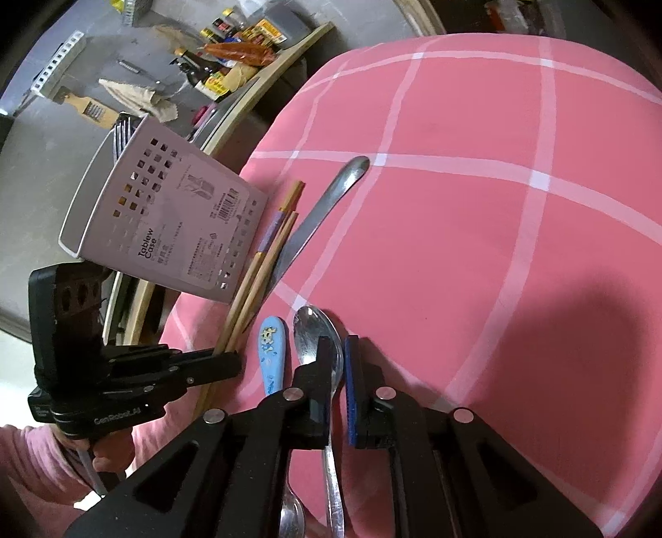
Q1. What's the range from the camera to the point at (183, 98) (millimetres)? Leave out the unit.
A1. 640

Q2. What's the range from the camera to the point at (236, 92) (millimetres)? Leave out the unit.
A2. 541

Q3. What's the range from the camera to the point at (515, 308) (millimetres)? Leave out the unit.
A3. 78

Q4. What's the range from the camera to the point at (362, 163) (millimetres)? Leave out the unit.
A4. 157

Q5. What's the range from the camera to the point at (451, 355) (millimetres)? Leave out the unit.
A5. 90

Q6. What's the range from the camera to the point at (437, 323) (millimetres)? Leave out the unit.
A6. 99

